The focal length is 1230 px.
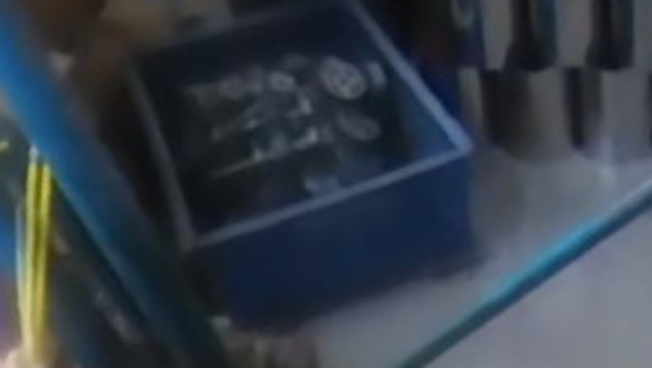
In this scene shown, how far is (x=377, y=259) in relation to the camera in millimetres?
1218

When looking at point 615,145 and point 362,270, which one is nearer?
point 362,270

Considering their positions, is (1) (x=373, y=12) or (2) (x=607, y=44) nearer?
(2) (x=607, y=44)

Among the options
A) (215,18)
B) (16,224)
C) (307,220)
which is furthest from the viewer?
(215,18)

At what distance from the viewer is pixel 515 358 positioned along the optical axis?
1095 millimetres

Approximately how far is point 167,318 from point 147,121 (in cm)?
70.9

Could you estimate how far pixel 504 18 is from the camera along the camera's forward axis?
1375 mm

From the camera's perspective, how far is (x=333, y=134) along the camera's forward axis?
1.352 m

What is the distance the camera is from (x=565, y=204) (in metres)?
1.353

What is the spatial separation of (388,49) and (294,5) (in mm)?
127

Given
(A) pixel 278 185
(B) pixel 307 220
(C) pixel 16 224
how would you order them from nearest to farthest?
1. (C) pixel 16 224
2. (B) pixel 307 220
3. (A) pixel 278 185

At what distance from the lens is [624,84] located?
1312 mm

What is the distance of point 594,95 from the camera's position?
4.333 ft

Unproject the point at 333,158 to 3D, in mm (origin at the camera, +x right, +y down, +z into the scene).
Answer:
(9, -27, 1335)

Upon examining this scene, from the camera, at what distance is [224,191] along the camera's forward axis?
132.6cm

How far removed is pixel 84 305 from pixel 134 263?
70 mm

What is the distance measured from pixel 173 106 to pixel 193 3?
18.6 cm

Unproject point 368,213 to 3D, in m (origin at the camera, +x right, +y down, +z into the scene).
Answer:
(0.041, 0.028, 1.184)

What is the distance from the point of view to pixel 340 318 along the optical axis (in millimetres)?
1235

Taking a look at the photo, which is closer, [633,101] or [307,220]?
[307,220]

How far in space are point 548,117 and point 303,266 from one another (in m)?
0.341

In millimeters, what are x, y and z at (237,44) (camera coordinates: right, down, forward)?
(-101, -159, 1417)

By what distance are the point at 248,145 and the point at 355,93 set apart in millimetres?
149
